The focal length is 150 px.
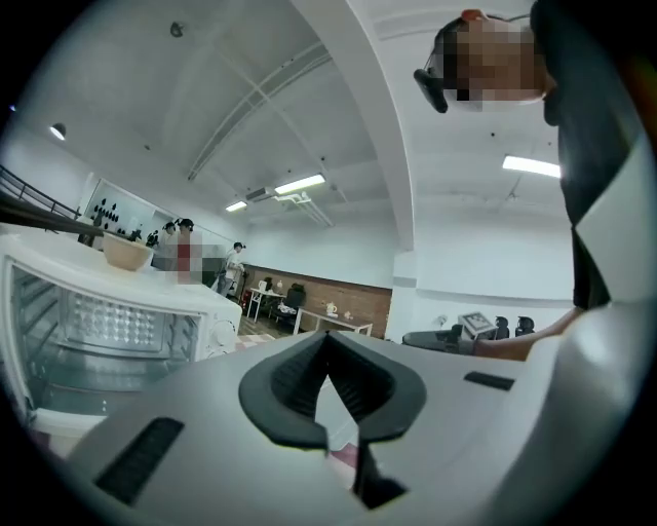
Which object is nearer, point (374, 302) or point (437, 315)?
point (437, 315)

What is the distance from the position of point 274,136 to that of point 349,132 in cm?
135.8

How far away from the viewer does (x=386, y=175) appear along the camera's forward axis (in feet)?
3.991

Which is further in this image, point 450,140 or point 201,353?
point 450,140

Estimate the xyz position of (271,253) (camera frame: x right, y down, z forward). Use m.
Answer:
(-1.728, -0.160, 4.740)

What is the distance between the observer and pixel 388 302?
2853mm

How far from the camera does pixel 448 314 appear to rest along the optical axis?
7.396 feet

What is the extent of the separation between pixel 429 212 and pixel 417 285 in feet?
5.029

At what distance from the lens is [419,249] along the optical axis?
2743mm

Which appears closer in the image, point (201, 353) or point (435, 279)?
point (201, 353)

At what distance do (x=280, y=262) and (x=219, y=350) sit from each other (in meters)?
4.362

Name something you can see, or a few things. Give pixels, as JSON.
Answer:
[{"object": "oven", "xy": [104, 320]}]

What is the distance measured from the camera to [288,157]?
109.80 inches

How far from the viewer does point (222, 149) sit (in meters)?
2.652

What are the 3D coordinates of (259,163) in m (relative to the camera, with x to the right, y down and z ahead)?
(-1.531, -2.166, 3.065)

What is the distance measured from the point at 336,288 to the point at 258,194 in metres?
2.765

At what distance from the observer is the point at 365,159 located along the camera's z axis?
2.443 m

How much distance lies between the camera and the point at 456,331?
9.23 inches
